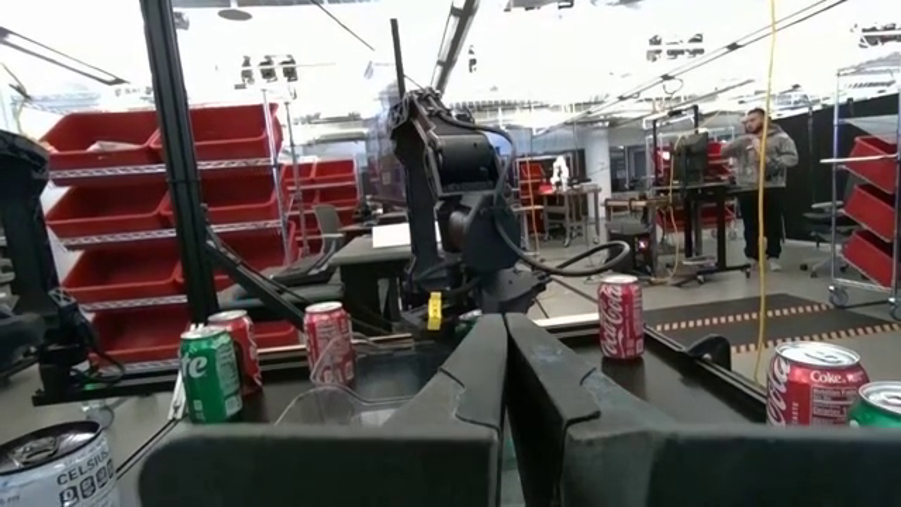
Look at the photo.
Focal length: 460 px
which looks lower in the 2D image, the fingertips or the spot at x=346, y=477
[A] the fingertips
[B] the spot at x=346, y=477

B

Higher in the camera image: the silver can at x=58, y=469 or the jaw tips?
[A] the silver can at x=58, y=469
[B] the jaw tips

B

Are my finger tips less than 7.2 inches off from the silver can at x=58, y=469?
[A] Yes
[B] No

B

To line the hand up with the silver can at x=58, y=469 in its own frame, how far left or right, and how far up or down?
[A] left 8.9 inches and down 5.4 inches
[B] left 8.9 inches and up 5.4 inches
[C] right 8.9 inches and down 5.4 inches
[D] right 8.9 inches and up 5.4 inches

A

